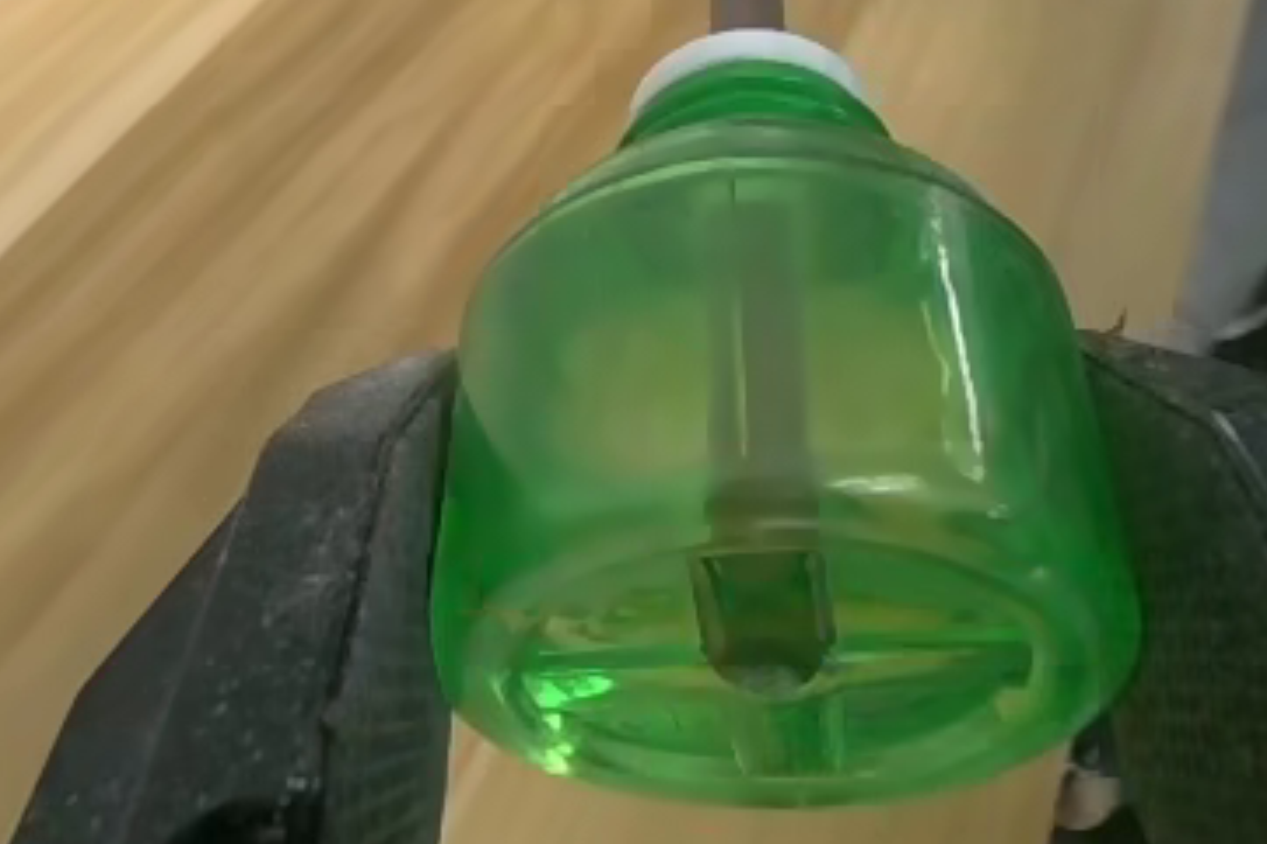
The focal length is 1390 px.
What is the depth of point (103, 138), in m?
0.313
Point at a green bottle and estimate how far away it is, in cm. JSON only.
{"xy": [778, 551], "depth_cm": 7.6}
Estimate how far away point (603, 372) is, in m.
0.083
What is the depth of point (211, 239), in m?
0.304
